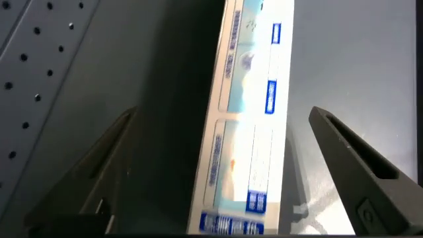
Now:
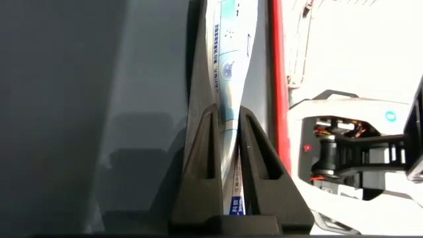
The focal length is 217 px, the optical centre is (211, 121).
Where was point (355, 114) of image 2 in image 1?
out of view
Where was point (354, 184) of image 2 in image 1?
out of view
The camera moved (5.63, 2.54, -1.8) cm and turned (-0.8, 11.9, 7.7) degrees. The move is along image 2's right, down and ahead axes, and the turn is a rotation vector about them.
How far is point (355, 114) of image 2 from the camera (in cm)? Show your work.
Same point in image 1: out of view, so can't triangulate
Estimated depth ≈ 69.9 cm
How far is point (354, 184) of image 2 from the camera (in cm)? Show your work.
Same point in image 1: out of view, so can't triangulate
Estimated depth ≈ 69.8 cm
